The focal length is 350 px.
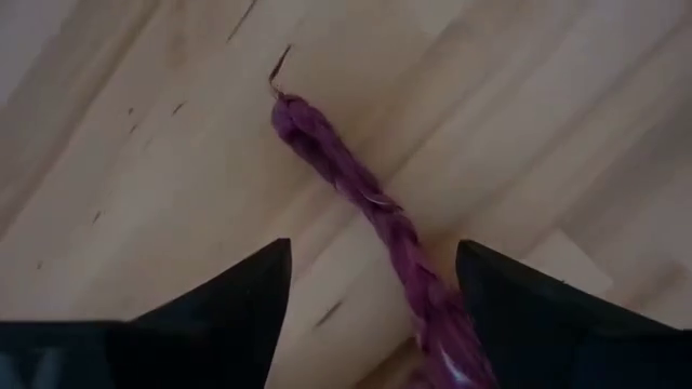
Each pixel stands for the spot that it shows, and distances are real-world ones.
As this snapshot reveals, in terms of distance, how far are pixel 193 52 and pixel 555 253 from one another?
17.1 cm

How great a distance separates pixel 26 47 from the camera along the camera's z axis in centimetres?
13.1

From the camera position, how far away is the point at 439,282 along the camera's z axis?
154 mm

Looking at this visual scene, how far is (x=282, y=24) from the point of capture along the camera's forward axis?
130 millimetres

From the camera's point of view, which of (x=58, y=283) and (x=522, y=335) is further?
(x=58, y=283)

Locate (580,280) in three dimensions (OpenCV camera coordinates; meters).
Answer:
(0.105, 0.037, 0.157)

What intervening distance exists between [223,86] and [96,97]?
0.164ft

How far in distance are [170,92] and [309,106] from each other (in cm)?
5.4

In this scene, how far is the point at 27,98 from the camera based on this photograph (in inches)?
5.31

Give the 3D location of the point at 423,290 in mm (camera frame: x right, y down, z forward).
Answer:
(33, 41, 154)

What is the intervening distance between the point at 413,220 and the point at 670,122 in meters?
0.112

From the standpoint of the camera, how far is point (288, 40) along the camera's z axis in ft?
0.432

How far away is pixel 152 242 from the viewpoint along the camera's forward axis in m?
0.149

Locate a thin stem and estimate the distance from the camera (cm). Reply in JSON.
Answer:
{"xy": [357, 195], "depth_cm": 14.5}

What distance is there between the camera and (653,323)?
0.062 m

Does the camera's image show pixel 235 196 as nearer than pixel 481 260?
No

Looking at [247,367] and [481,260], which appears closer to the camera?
[247,367]

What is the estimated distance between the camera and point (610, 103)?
139mm
